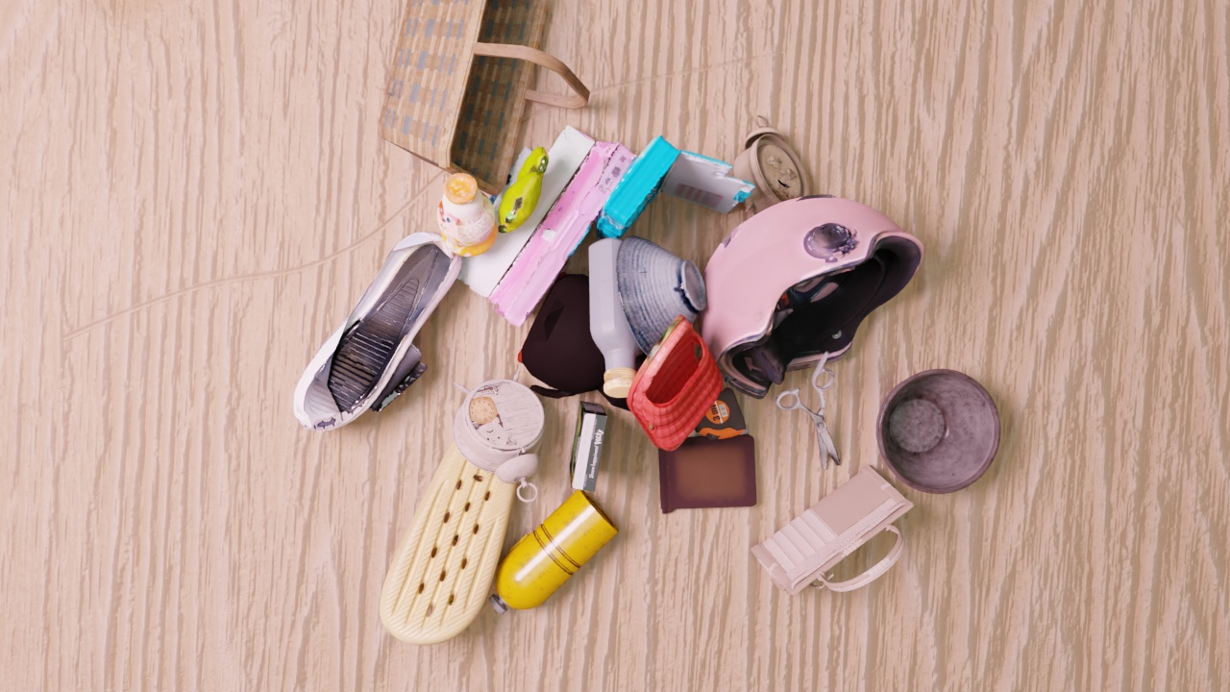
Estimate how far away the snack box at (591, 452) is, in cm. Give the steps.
Opposite edges: (595, 402), (579, 490)
Real span across the view ≈ 10.0 cm
Span in pixels = √((595 − 579)² + (490 − 402)²) = 89 px
Focal length ≈ 880 px
Distance = focal length × real span ÷ span in pixels = 880 × 10.0 ÷ 89 = 98.9 cm
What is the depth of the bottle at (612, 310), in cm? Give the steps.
Opposite edges: (598, 240), (626, 398)
Real span across the view ≈ 16.7 cm
Span in pixels = √((626 − 598)² + (398 − 240)²) = 160 px
Distance = focal length × real span ÷ span in pixels = 880 × 16.7 ÷ 160 = 91.8 cm
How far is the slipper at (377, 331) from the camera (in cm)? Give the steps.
Opposite edges: (441, 239), (304, 427)
Real span across the view ≈ 26.6 cm
Span in pixels = √((441 − 304)² + (427 − 239)²) = 233 px
Distance = focal length × real span ÷ span in pixels = 880 × 26.6 ÷ 233 = 100.5 cm
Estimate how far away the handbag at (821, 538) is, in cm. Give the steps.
Opposite edges: (779, 588), (905, 498)
Real span across the view ≈ 17.2 cm
Span in pixels = √((905 − 779)² + (588 − 498)²) = 155 px
Distance = focal length × real span ÷ span in pixels = 880 × 17.2 ÷ 155 = 97.7 cm
